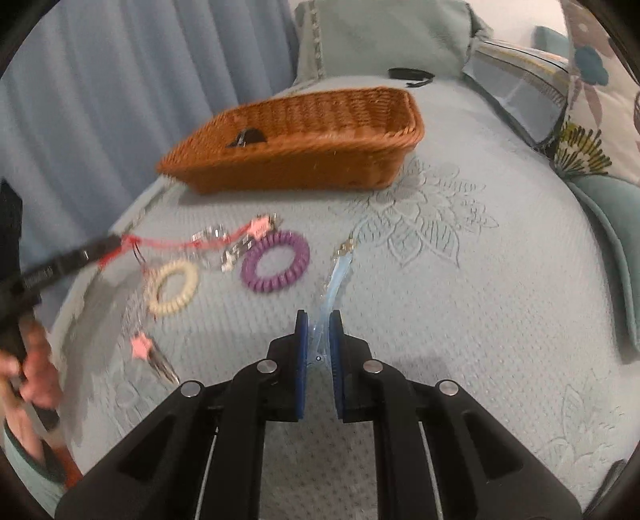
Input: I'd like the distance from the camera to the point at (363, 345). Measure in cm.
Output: 9
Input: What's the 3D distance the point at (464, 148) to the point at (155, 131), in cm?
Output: 64
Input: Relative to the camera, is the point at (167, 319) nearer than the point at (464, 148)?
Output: yep
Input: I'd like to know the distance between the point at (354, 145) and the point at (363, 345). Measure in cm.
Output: 13
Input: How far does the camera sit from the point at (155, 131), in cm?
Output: 44
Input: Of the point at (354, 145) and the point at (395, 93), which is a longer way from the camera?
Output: point at (395, 93)
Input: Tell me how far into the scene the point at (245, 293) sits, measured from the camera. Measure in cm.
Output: 17
